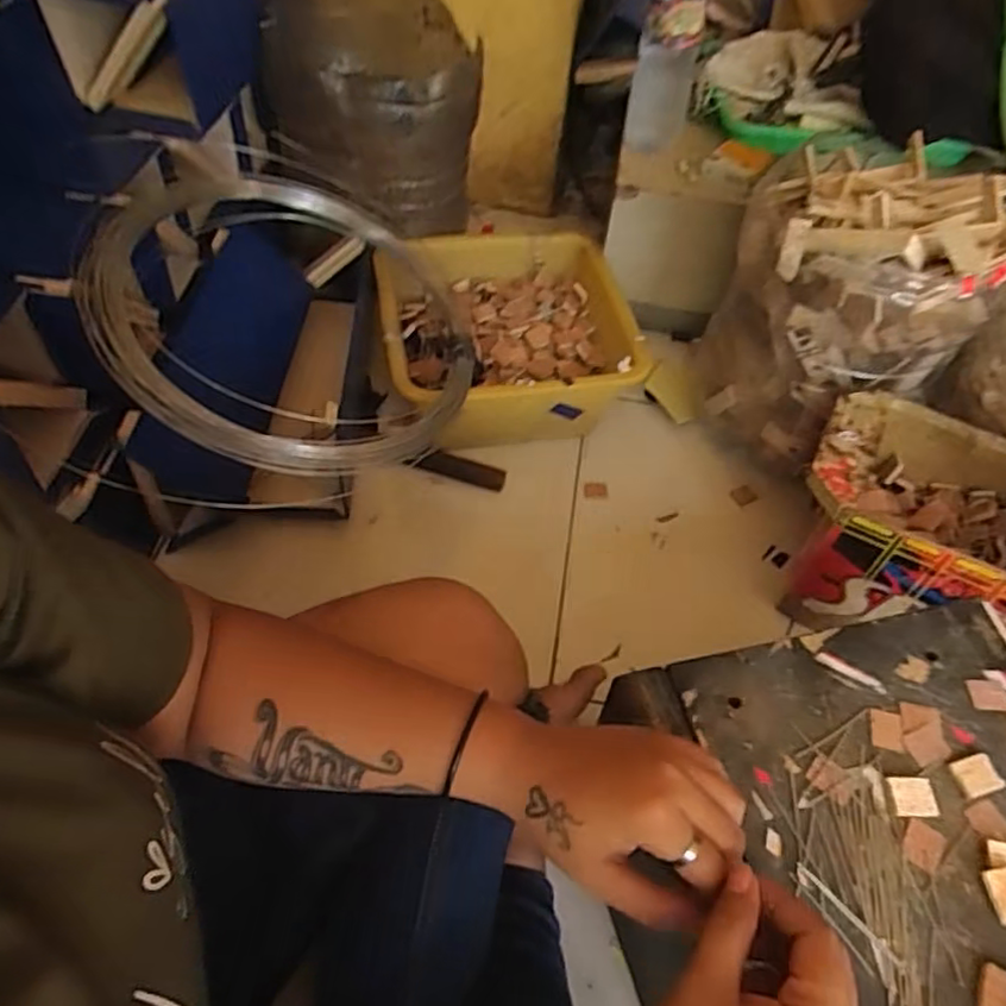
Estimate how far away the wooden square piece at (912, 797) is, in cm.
40.9
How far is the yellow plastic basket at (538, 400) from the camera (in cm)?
84.6
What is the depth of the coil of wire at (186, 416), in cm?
68.5
